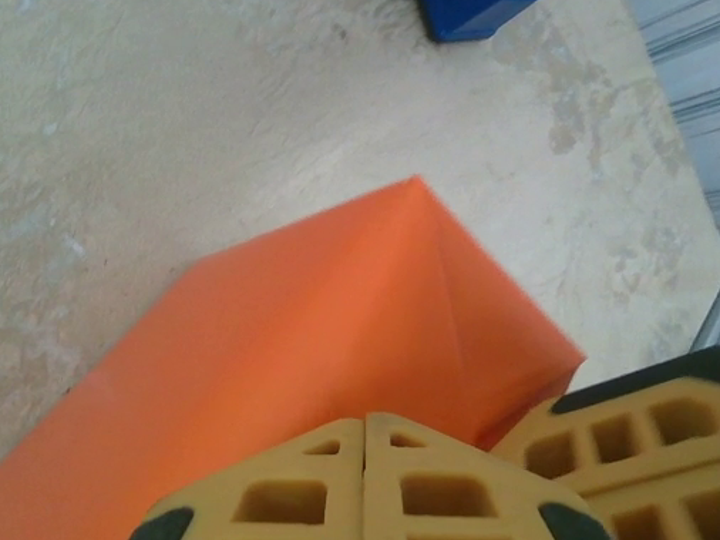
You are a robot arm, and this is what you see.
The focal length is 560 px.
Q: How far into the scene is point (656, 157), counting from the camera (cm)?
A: Approx. 51.8 centimetres.
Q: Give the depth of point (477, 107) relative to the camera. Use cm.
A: Approx. 36.8 centimetres.
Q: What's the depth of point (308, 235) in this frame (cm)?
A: Approx. 13.8 centimetres.
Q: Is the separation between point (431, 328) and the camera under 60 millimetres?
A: No.
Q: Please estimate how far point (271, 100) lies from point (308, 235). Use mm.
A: Approx. 159 millimetres.
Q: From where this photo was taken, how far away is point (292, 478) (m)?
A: Approx. 0.073 metres.
